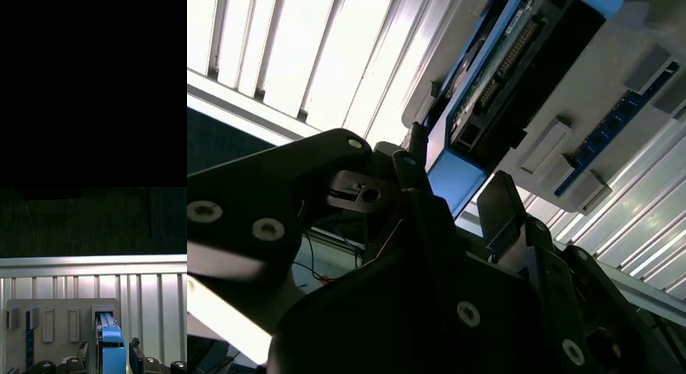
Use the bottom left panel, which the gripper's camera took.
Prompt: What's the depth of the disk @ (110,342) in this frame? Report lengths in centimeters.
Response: 13.3cm

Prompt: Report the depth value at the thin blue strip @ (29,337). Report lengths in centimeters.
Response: 26.6cm

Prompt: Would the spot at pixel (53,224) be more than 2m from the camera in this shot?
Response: No

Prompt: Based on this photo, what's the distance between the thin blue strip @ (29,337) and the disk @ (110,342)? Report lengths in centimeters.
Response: 18.7cm

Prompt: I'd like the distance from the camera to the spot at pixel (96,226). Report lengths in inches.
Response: 43.6in

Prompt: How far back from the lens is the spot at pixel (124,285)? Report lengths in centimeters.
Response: 29.0cm

